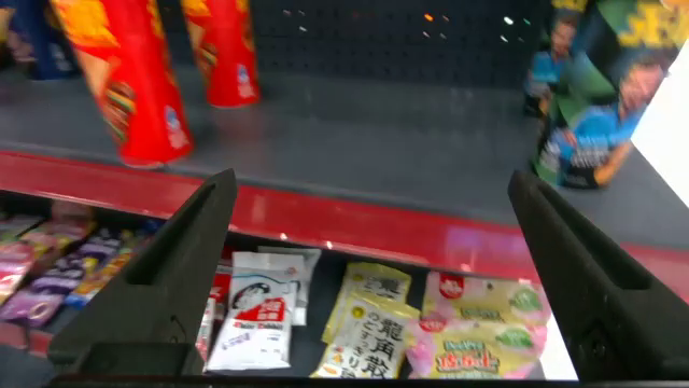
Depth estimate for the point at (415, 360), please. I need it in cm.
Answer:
49.6 cm
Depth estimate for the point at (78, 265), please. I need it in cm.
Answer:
77.0 cm
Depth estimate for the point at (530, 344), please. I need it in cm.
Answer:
44.8 cm
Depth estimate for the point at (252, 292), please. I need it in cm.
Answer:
67.3 cm
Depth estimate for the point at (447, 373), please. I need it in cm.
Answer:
49.4 cm
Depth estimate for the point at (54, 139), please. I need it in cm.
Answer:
37.9 cm
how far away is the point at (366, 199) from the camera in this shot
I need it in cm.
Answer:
28.9 cm
